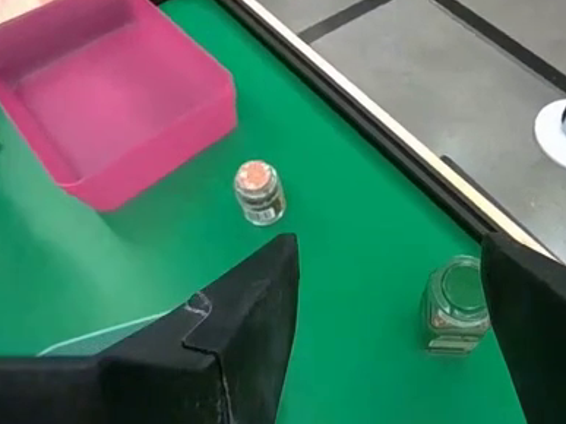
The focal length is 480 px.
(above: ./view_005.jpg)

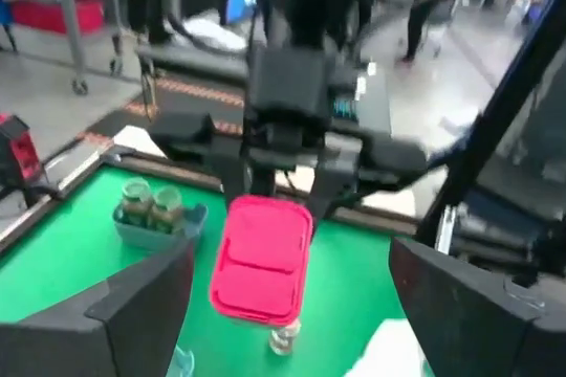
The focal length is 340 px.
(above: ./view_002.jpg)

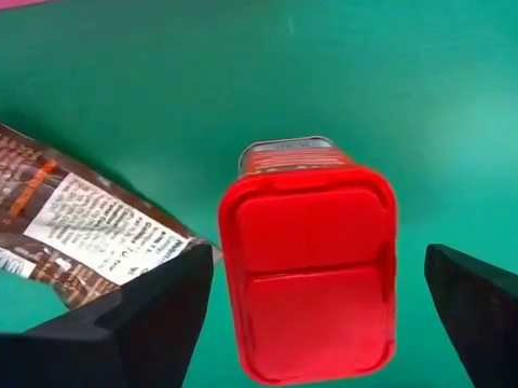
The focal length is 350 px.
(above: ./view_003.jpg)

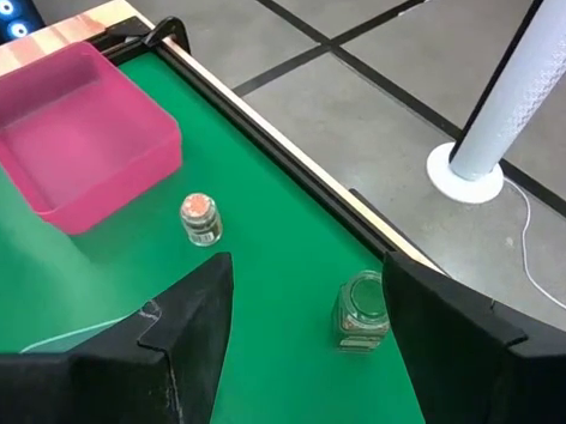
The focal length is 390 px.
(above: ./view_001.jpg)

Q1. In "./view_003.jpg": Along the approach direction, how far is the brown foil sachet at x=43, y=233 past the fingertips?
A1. about 4.6 cm

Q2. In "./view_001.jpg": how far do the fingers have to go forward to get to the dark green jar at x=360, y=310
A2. about 16.4 cm

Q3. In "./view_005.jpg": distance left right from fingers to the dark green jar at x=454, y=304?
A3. 5.4 cm to the right

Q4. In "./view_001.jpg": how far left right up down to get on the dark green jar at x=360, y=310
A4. 5.4 cm to the right, then 12.9 cm down

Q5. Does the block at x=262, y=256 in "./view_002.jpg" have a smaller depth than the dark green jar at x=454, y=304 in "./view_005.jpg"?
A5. yes

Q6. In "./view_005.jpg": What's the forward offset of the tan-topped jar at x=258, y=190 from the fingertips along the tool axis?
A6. about 28.8 cm

